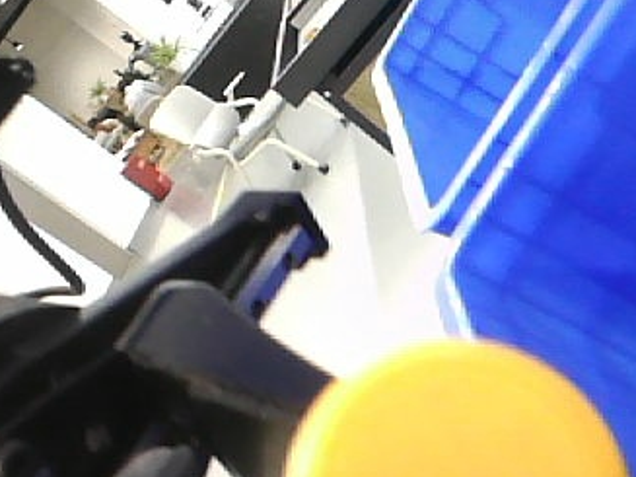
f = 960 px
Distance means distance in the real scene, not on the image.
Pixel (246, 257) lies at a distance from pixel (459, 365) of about 12.6 centimetres.
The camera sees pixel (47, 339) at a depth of 19.2 centimetres.
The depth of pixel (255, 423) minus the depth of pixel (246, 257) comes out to -6.3 centimetres.
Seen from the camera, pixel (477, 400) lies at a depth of 10.7 centimetres.
